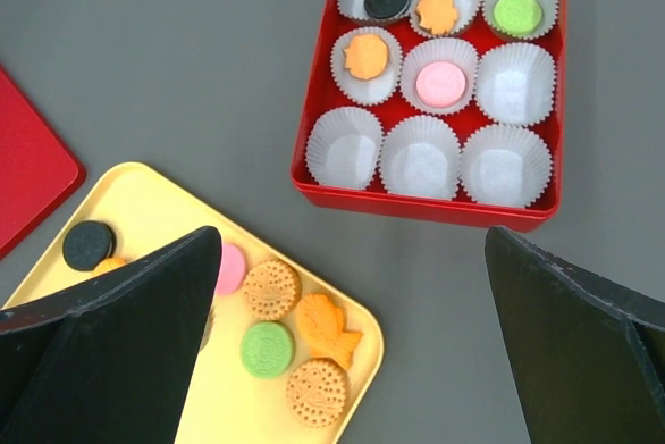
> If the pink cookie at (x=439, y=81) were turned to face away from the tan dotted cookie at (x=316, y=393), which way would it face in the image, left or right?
right
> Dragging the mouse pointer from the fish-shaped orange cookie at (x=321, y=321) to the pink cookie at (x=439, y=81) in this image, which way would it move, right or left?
right
